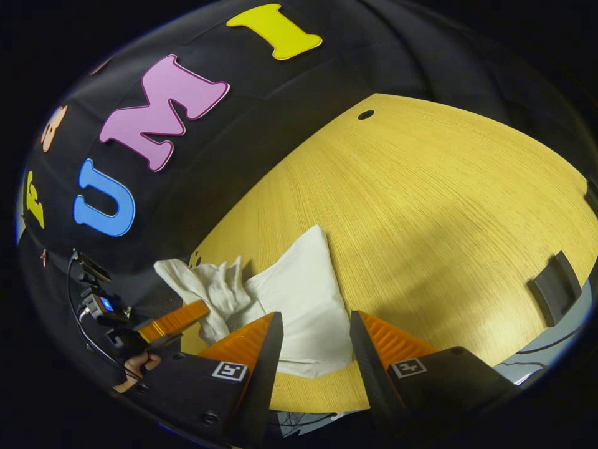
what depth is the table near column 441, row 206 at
20.4 centimeters.

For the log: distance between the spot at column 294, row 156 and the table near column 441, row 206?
48.7 centimeters.

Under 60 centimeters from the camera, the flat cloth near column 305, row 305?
Yes.

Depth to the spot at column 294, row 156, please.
59.6 centimeters.

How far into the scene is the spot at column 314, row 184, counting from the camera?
43.2 centimeters.

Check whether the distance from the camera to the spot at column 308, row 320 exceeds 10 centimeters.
Yes.

